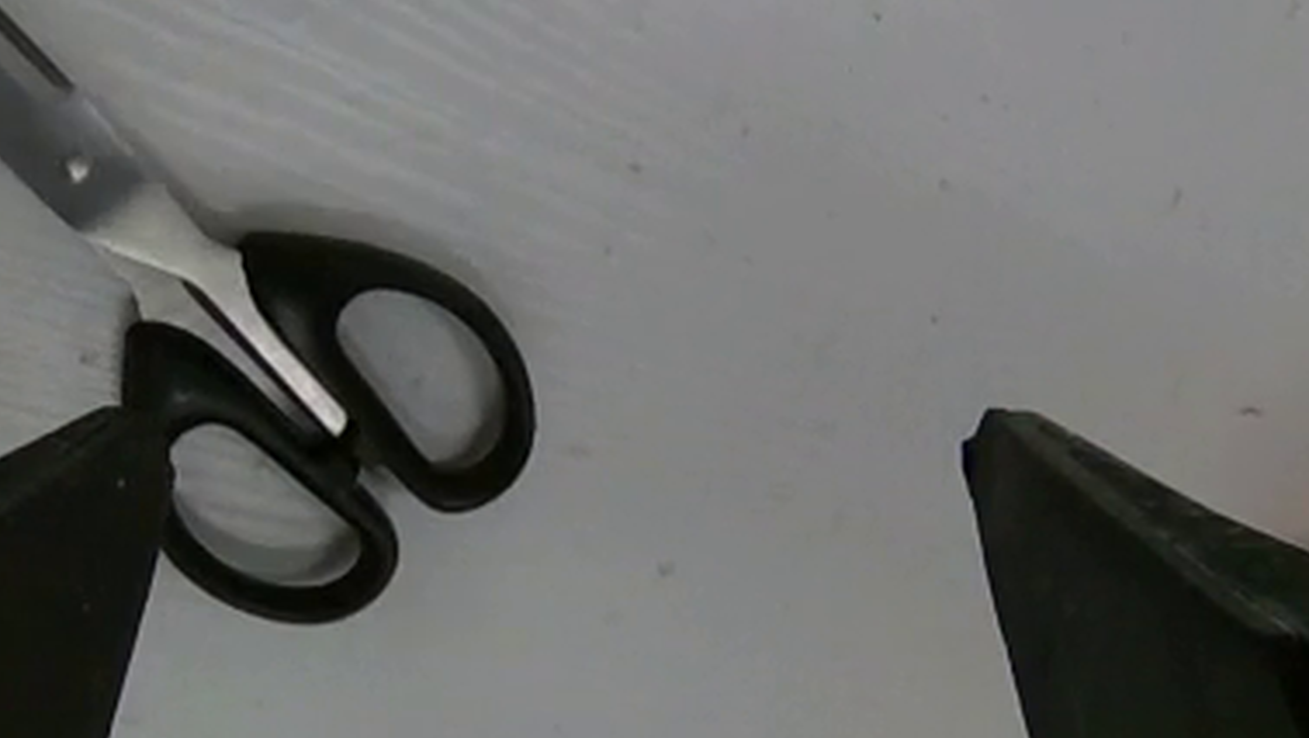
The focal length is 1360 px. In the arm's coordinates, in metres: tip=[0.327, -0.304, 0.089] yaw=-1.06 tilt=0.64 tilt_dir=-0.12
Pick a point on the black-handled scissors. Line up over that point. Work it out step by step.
Black-handled scissors: pixel (275, 292)
Spot straight below the gripper: (389, 225)
Gap right in the image ≈ -0.019 m
Gap up in the image ≈ -0.008 m
Image right, in the arm's axes = (cos(yaw), sin(yaw)) = (cos(-1.06), sin(-1.06)) = (0.489, -0.872)
Image up, in the arm's axes = (-sin(yaw), cos(yaw)) = (0.872, 0.489)
Move = gap right × image right + gap up × image up = -0.019 × (0.489, -0.872) + (-0.008) × (0.872, 0.489) = (-0.016, 0.013) m
New position = tip + move = (0.327, -0.304) + (-0.016, 0.013) = (0.311, -0.291) m
Length of the move = √((-0.016)² + 0.013²) = 0.021 m
Lined up to begin with (within 0.02 m)? 0.021 ≥ 0.02, so no
